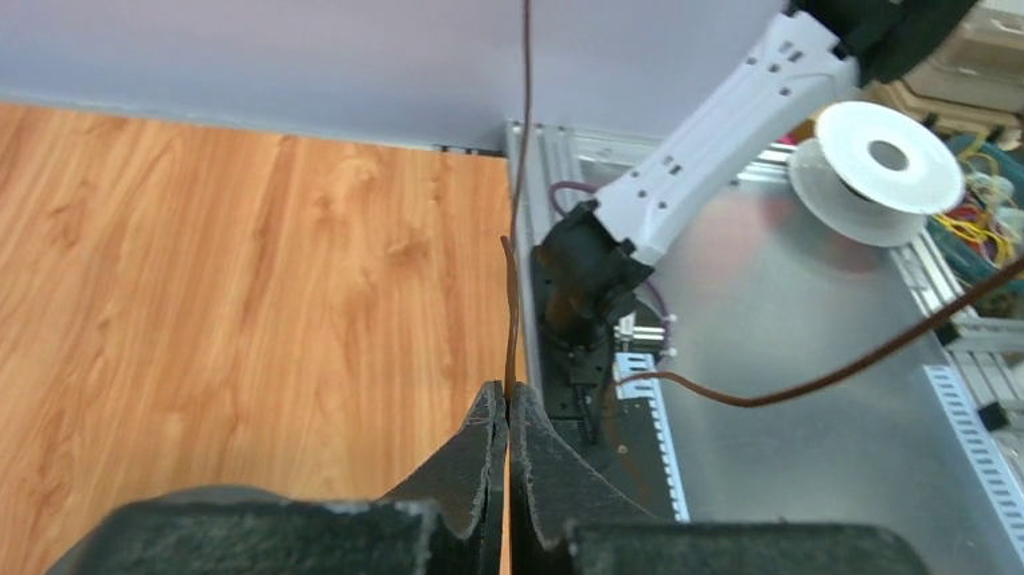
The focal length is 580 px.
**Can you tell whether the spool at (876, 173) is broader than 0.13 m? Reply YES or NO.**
YES

